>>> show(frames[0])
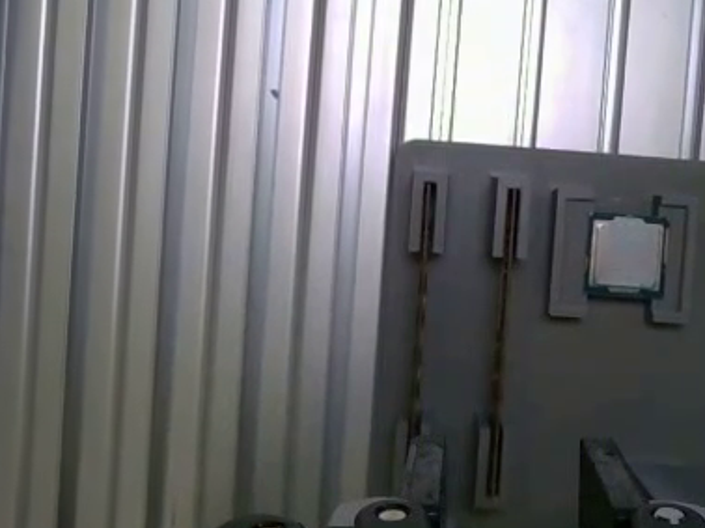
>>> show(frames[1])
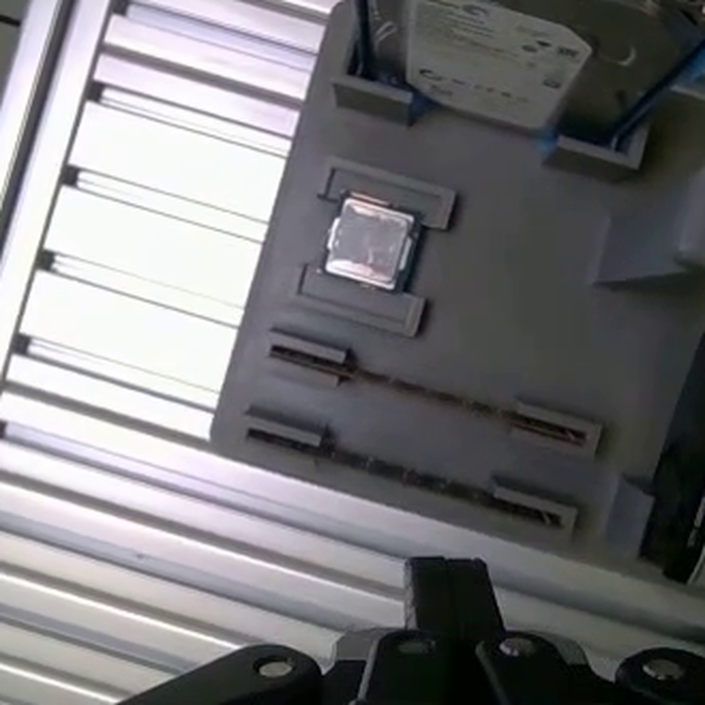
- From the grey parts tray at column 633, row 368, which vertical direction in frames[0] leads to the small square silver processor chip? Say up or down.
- up
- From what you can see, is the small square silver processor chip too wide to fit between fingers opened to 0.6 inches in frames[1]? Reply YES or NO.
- YES
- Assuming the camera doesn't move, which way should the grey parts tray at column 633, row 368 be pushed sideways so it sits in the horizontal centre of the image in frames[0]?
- left
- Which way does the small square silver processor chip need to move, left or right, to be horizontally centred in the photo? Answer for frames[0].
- left
